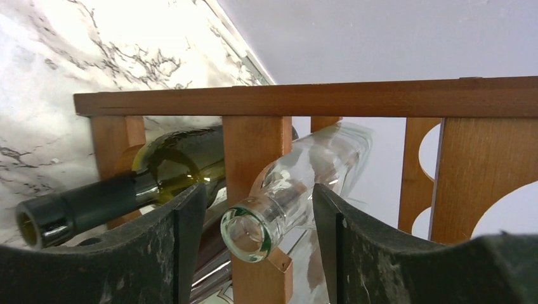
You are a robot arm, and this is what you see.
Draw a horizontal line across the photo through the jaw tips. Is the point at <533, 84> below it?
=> No
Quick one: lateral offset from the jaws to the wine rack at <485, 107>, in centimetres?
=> Right 8.7 cm
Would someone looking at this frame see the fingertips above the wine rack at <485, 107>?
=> No
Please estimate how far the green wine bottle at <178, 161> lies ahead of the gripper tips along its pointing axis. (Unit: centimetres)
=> 5.3 cm
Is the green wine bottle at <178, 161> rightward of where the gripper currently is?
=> No
